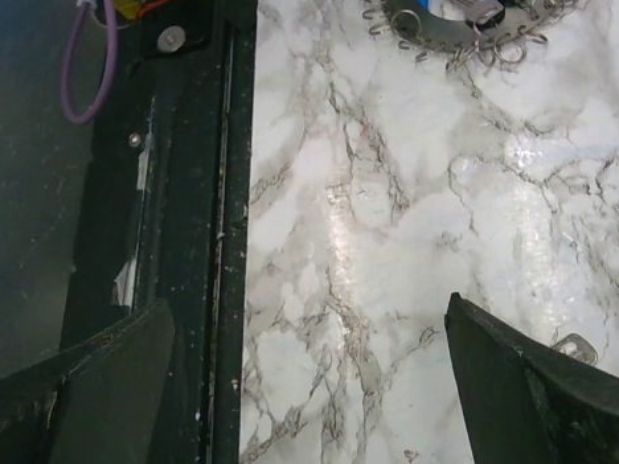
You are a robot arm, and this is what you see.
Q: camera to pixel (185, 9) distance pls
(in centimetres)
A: 48.6 cm.
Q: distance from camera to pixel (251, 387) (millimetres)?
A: 337 mm.
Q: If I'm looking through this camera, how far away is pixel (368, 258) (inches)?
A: 13.5 in.
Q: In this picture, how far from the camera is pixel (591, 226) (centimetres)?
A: 30.1 cm.
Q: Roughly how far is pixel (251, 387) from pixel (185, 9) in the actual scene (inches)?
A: 13.7 in.
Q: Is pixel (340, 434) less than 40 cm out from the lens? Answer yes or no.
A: Yes.
